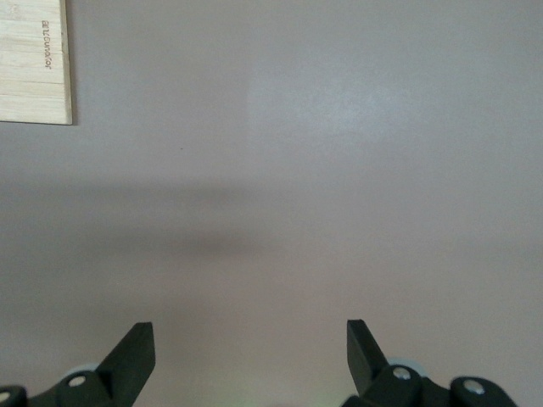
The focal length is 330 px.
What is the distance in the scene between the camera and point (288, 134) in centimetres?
54.5

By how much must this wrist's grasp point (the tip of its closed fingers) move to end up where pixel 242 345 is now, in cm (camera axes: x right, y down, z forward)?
(-4.9, 20.8, 45.8)

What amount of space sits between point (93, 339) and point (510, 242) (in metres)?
0.789

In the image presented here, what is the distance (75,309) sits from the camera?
61.3 cm

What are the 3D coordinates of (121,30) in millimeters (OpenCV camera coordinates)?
(-241, -278, 517)

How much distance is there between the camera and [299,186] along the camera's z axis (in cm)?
56.1

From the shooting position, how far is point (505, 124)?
53.5cm

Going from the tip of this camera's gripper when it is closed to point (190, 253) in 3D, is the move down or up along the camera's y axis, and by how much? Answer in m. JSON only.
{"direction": "down", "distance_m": 0.027}

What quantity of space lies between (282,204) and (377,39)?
306mm

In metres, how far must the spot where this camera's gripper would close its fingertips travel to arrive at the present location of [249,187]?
0.410

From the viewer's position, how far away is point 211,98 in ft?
1.758

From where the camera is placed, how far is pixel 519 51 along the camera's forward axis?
51.3cm

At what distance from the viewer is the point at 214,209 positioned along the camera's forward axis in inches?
22.50

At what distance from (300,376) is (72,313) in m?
0.451

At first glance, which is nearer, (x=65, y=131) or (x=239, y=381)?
(x=65, y=131)

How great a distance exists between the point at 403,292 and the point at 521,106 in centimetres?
36.8

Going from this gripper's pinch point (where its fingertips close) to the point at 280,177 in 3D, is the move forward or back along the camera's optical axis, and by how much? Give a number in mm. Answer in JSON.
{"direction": "forward", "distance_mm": 395}

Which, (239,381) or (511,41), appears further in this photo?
(239,381)

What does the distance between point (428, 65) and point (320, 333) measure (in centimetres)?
50.0

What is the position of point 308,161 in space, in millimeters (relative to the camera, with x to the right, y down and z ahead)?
(59, -73, 553)

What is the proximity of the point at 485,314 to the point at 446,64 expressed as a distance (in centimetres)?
44.9

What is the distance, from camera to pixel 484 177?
0.553 m

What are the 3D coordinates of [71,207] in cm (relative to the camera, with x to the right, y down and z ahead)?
(-35.6, 0.4, 57.5)

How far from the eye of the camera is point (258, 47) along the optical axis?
519 mm

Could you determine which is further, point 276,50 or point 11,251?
point 11,251
